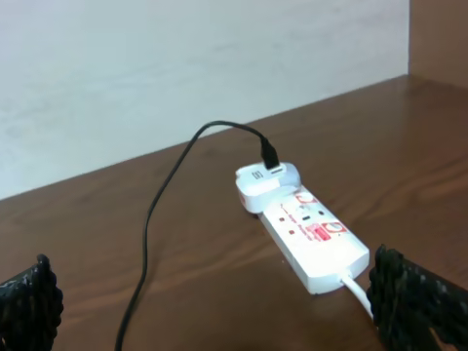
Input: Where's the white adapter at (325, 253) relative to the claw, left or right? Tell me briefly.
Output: Easy: right.
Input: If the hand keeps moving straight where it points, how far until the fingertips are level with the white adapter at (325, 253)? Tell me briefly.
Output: Roughly 15.6 cm.
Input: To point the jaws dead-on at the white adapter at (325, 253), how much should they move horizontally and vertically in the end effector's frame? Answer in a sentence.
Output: It's 10.5 cm right and 11.0 cm down in the gripper's frame.
